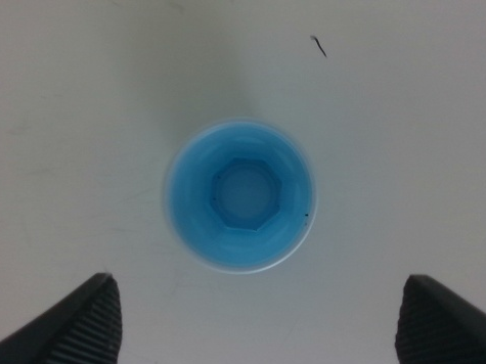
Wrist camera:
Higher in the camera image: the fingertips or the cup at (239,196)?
the cup at (239,196)
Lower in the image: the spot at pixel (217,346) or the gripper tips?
the spot at pixel (217,346)
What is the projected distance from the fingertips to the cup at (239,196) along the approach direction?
18 cm
